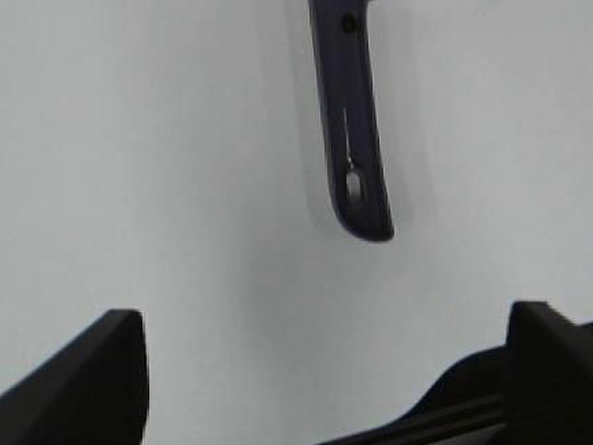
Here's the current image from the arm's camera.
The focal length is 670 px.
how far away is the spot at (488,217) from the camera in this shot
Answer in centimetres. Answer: 38.3 cm
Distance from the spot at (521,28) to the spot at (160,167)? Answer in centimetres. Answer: 22.5 cm
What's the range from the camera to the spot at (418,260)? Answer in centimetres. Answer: 37.9 cm
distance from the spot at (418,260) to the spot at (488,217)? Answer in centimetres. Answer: 4.8 cm
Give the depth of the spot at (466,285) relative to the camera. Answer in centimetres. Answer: 37.9 cm
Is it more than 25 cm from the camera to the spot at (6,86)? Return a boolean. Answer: true
